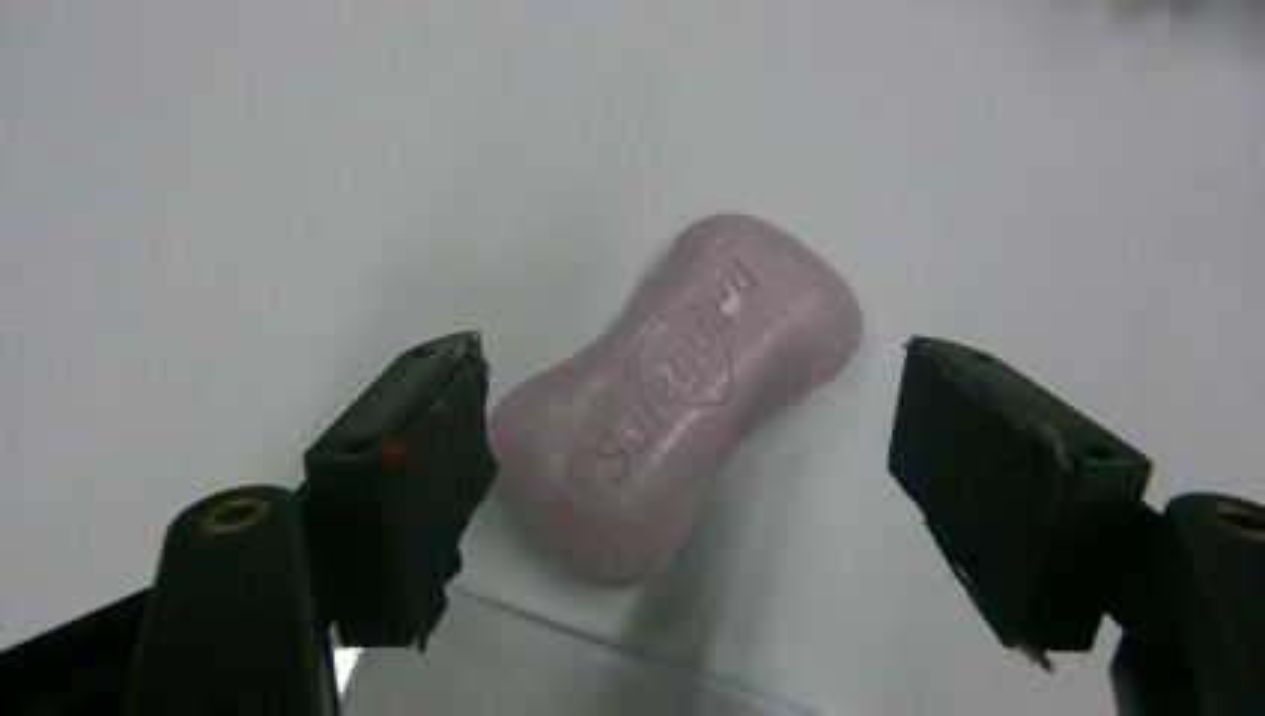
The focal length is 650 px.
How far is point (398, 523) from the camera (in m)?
0.071
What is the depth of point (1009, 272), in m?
0.179
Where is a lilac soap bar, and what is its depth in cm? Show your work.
Position in the image: (616, 431)
Edge pixels: (532, 532), (813, 251)
Span in the image = sqrt((813 - 532)**2 + (532 - 251)**2) = 397 px
Actual span ~ 9.0 cm
Depth = focal length * actual span / span in the image = 650 * 9.0 / 397 = 14.7 cm
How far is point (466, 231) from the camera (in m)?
0.189
